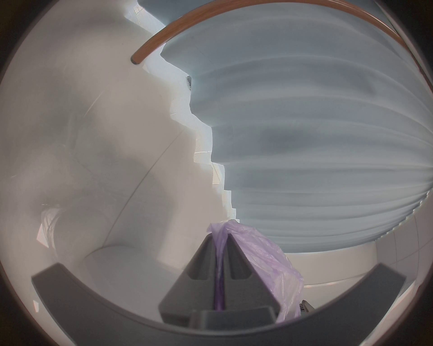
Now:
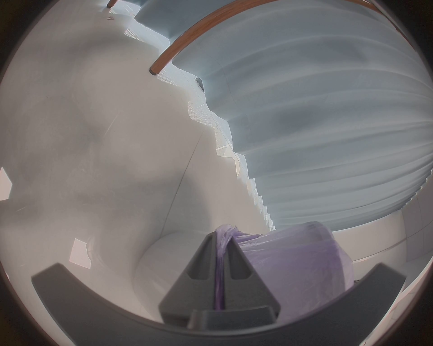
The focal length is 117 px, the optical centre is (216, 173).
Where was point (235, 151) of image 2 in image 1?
[212, 160]
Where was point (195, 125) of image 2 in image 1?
[171, 126]
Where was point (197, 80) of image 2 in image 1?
[188, 78]
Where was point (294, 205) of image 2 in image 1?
[267, 223]
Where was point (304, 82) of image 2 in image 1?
[300, 103]
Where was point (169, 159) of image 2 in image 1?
[128, 161]
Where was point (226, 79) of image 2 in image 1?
[216, 82]
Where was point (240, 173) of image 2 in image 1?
[216, 182]
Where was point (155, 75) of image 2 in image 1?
[136, 64]
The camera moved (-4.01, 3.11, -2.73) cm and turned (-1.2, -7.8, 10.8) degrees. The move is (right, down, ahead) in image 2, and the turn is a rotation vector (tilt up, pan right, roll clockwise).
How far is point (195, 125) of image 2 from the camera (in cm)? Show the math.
Match in image 1: (171, 126)
Lens distortion: too large to triangulate
Depth ≈ 33.2 cm
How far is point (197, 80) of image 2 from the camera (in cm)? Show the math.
Match in image 1: (188, 78)
Lens distortion: too large to triangulate
Depth ≈ 37.4 cm
